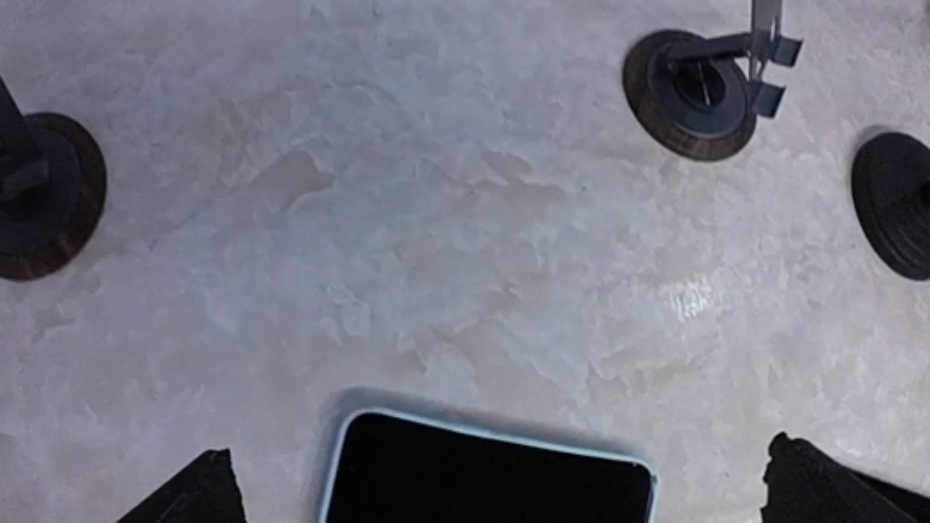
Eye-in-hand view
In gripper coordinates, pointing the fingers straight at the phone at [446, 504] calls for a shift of 23 millimetres to the left and 149 millimetres down.
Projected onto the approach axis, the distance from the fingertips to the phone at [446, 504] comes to 97 millimetres.
